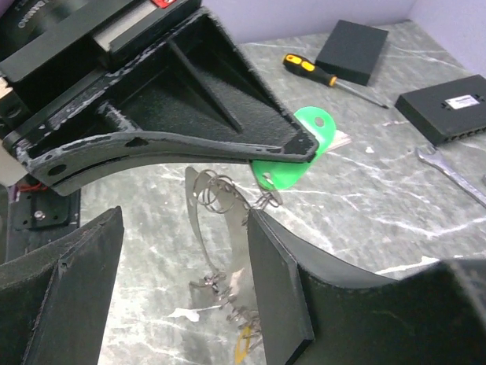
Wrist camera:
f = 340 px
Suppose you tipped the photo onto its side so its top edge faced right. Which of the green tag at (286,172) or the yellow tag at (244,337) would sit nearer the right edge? the green tag
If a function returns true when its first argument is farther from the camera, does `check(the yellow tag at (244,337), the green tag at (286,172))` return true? yes
